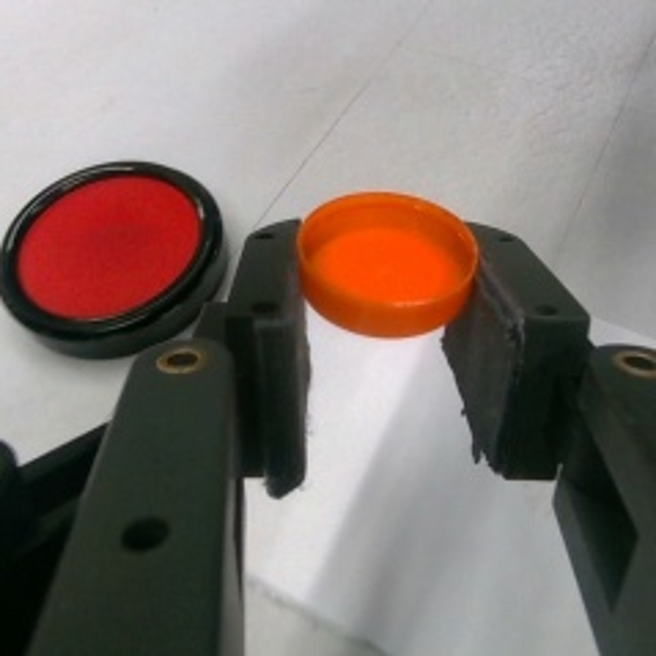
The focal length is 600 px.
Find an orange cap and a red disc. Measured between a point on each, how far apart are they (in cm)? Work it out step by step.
Orange cap: pixel (407, 295), depth ≈ 7.8 cm
Red disc: pixel (113, 240), depth ≈ 18.2 cm
Offset across the image ≈ 8.1 cm
Depth offset = 18.2 - 7.8 = 10.4 cm
Total distance = sqrt(offset across the image^2 + depth offset^2) = sqrt(8.1^2 + 10.4^2) = 13.2 cm
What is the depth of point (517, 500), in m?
0.148
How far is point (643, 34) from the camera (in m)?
0.245
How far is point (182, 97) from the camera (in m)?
0.235
